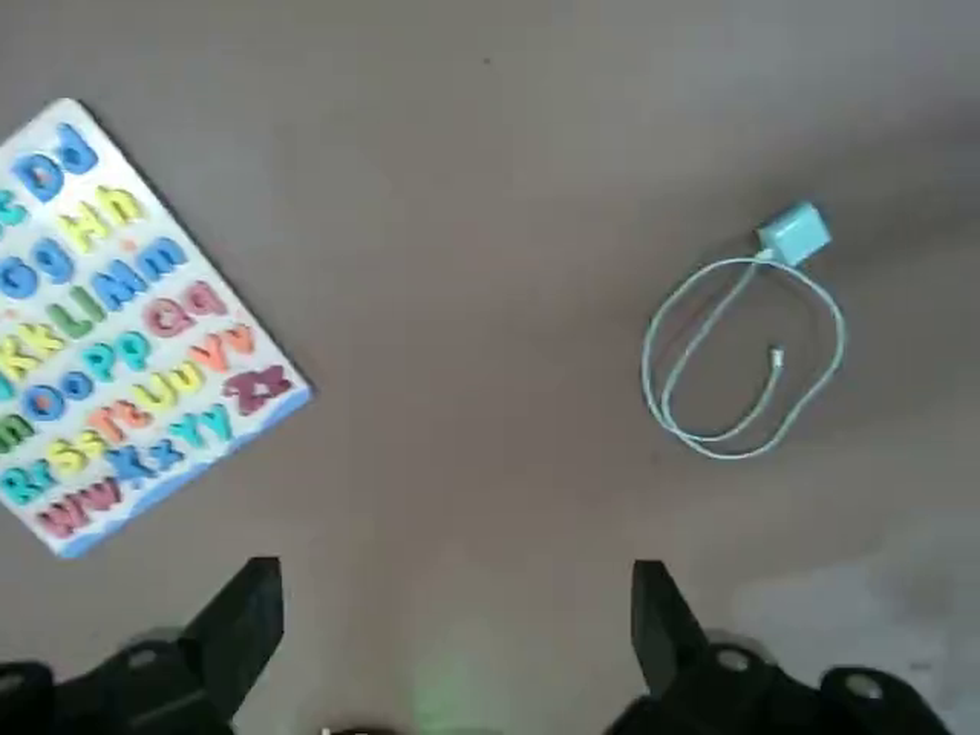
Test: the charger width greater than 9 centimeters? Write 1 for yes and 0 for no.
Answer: 1
